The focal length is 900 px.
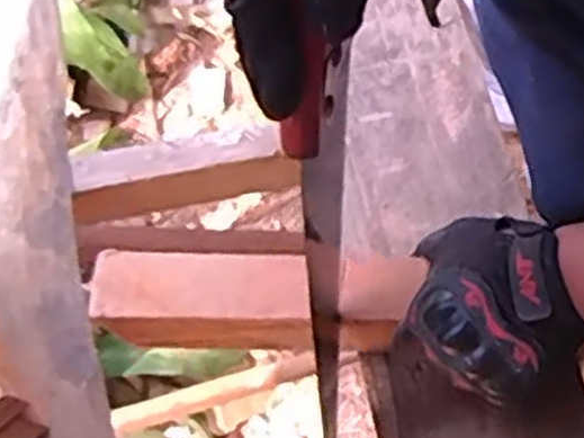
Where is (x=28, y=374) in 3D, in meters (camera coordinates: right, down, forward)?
(-0.185, 0.111, 0.712)

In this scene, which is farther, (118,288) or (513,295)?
(118,288)

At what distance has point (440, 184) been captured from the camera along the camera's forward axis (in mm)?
701

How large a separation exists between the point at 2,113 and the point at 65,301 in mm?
181

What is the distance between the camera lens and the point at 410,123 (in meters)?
0.728

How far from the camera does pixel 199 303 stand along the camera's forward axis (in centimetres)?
60.6

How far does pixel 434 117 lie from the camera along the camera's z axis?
726mm

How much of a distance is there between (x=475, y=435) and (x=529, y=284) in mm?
175

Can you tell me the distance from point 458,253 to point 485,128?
7.70 inches

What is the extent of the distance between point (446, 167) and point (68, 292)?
30.7 centimetres

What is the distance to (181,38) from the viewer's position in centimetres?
162.7

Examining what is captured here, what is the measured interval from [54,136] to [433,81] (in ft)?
1.069

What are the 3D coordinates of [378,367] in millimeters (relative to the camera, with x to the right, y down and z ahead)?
(65, 107, 656)

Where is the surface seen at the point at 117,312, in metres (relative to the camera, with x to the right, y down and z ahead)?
(-0.107, 0.059, 0.611)

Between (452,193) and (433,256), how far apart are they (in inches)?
5.28

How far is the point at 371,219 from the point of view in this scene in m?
0.695

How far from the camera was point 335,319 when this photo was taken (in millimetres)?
582

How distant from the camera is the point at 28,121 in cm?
81.1

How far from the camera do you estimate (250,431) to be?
1.506 meters
